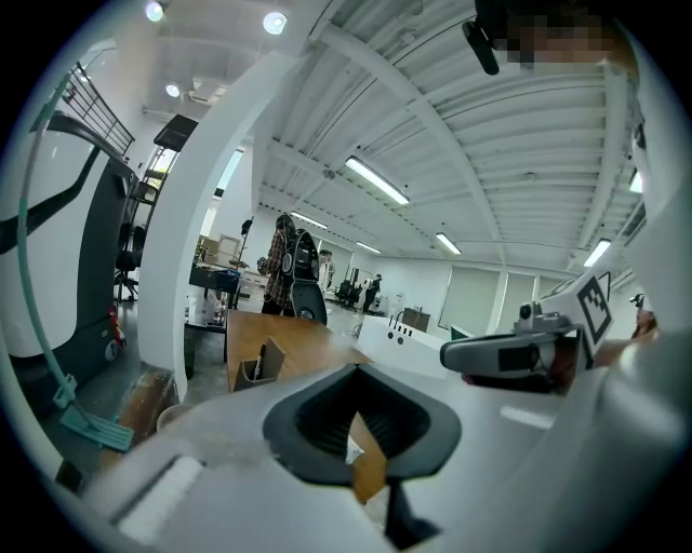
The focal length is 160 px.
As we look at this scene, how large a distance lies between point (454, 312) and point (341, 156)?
4762 mm

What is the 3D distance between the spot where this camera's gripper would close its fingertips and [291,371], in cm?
49.7

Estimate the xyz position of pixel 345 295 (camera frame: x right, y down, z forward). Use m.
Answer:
(-0.112, 0.450, 4.729)

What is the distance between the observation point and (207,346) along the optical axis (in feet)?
4.45

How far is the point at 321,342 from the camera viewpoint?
79.3cm

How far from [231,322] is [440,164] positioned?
2645 millimetres

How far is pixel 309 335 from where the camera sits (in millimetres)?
841

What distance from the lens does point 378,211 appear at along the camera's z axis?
3.12 meters

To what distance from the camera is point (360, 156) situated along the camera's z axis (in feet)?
6.54

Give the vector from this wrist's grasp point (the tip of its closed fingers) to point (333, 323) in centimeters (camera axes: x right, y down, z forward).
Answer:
(-36.4, 93.3, 350.8)

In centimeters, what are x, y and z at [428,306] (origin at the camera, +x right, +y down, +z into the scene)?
(241.9, 80.1, 467.8)

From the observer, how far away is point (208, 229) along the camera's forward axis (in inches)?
164.41

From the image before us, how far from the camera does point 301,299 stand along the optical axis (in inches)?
50.00

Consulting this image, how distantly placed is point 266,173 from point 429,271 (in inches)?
201.65

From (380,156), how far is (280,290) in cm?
212.6

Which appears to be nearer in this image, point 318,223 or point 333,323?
point 333,323

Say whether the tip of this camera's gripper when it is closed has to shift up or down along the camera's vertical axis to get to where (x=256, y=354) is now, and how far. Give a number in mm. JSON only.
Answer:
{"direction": "down", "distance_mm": 212}

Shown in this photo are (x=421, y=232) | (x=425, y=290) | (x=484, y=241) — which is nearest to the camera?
(x=484, y=241)

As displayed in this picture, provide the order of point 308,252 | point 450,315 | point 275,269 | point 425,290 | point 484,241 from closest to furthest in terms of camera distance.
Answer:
point 275,269 → point 308,252 → point 484,241 → point 450,315 → point 425,290

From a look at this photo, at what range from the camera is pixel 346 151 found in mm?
1853

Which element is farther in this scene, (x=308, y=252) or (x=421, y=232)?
(x=421, y=232)

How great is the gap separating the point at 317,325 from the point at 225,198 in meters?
5.62

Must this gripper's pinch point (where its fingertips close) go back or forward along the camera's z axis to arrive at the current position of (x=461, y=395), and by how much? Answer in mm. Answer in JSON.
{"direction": "back", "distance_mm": 51}

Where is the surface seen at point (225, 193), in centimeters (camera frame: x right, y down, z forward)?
(-392.3, -274.1, 410.4)

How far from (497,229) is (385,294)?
371.2cm

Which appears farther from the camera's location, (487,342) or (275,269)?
(275,269)

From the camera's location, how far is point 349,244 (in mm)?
4796
